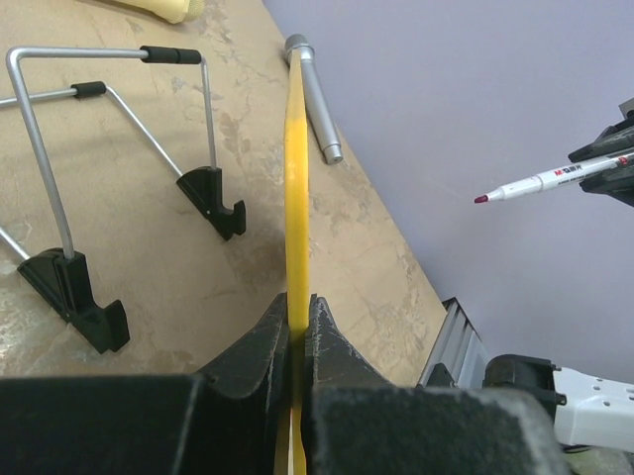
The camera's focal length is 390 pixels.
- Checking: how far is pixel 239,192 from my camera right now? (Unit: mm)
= 409
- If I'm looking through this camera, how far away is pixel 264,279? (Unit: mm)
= 382
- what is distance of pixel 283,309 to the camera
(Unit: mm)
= 133
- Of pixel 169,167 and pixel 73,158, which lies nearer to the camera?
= pixel 73,158
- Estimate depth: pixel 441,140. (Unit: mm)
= 653
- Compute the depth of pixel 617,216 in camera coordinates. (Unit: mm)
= 568
